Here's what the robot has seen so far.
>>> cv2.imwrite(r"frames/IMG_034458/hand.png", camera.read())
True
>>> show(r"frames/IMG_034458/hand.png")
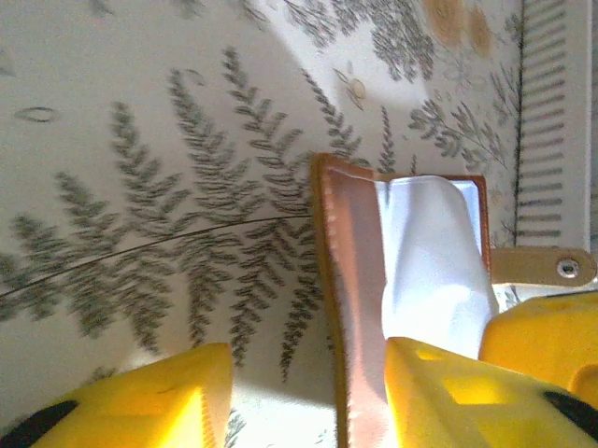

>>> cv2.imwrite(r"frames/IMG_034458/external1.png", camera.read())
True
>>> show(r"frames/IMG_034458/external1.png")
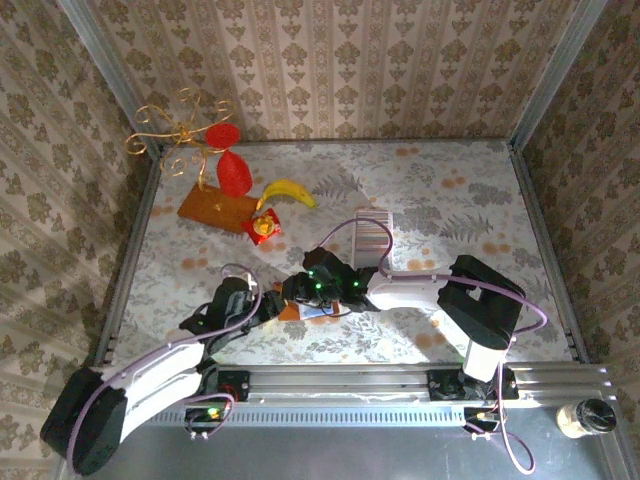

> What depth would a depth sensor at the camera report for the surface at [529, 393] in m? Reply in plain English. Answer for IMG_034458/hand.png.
Somewhere near 0.063 metres.
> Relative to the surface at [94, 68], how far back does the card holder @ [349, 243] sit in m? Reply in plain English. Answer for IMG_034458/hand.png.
The gap is 0.021 metres.
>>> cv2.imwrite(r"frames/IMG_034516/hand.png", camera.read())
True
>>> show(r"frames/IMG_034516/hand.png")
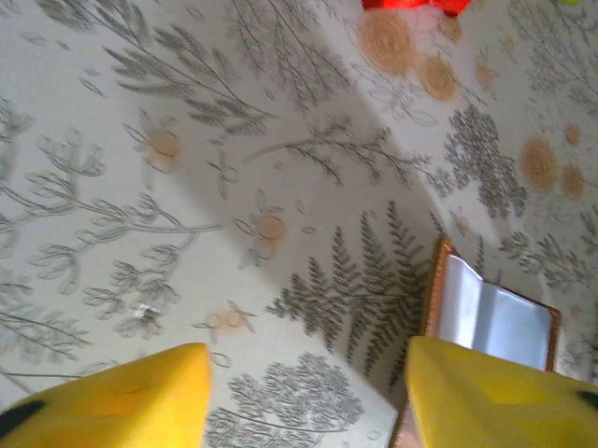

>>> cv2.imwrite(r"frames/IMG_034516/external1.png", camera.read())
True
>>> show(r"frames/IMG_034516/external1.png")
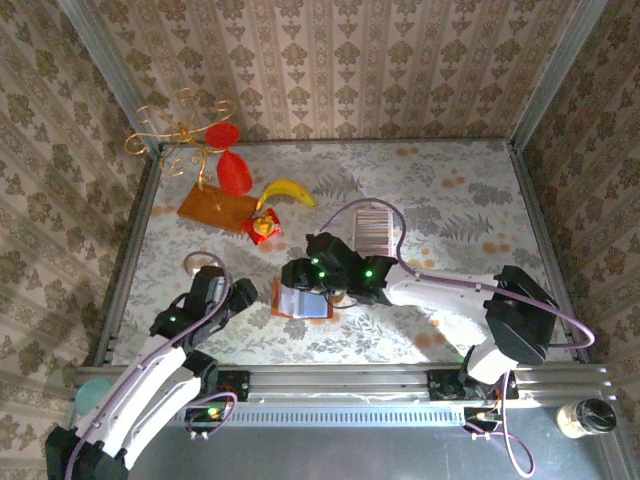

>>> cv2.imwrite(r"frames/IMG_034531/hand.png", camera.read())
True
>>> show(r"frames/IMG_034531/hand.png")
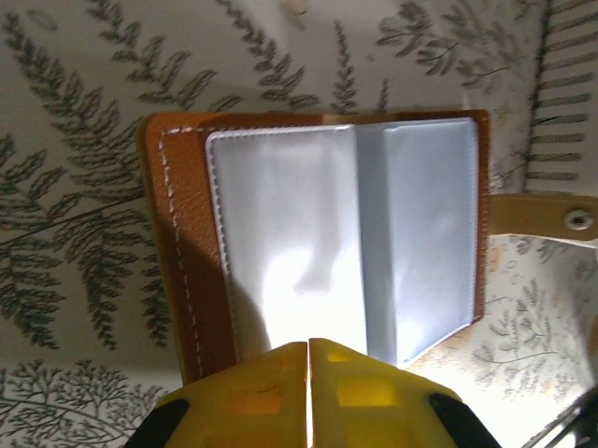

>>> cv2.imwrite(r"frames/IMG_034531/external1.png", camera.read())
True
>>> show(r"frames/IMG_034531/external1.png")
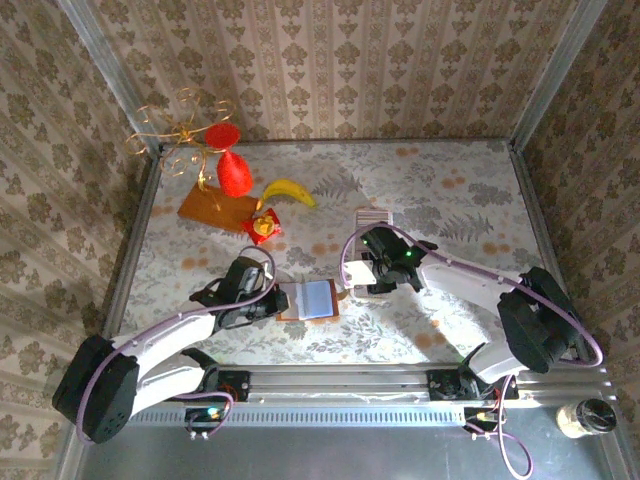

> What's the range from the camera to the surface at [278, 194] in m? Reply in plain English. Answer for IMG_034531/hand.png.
About 0.104 metres from the camera.
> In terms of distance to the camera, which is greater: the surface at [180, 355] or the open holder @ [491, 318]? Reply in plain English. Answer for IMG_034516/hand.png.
Probably the open holder @ [491, 318].
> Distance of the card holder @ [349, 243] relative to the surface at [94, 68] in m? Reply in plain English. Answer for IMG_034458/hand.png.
About 0.078 metres, straight-line.
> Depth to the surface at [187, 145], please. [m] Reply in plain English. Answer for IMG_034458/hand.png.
Roughly 0.097 metres.
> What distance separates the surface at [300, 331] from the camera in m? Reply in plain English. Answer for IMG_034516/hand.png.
Somewhere near 0.171 metres.
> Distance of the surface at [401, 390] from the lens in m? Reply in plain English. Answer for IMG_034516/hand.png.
It's 0.193 metres away.
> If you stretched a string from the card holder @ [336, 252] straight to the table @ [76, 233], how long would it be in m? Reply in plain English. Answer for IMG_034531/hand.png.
Just about 0.074 metres.
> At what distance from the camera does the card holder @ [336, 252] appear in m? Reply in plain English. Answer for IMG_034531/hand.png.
It's about 0.120 metres away.
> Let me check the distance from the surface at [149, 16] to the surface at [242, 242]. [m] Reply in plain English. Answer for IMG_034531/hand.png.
Just about 0.061 metres.
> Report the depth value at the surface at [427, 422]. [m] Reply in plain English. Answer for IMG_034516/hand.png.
Depth: 0.079 metres.
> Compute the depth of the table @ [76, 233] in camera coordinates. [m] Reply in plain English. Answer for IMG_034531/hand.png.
0.085 metres, roughly.
